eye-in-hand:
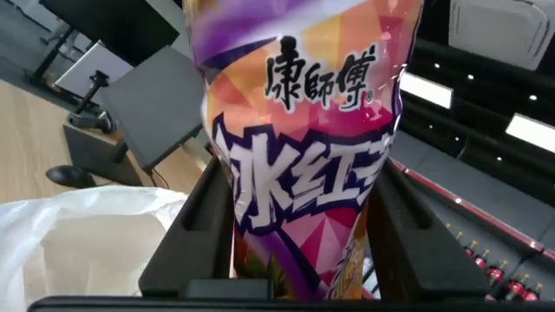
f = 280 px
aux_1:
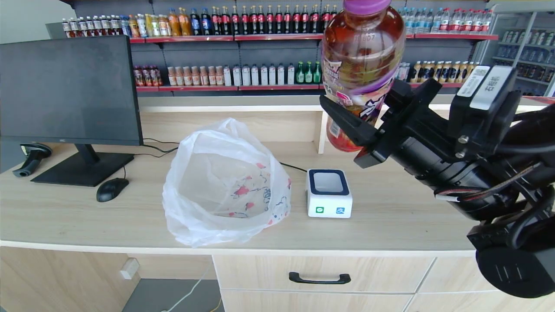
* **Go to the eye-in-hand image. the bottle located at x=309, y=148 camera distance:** 0.2 feet
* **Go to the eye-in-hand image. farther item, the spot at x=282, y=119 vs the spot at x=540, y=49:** The spot at x=540, y=49
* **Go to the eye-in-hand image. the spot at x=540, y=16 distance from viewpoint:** 6.7 feet
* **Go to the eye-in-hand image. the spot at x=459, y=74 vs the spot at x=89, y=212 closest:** The spot at x=89, y=212
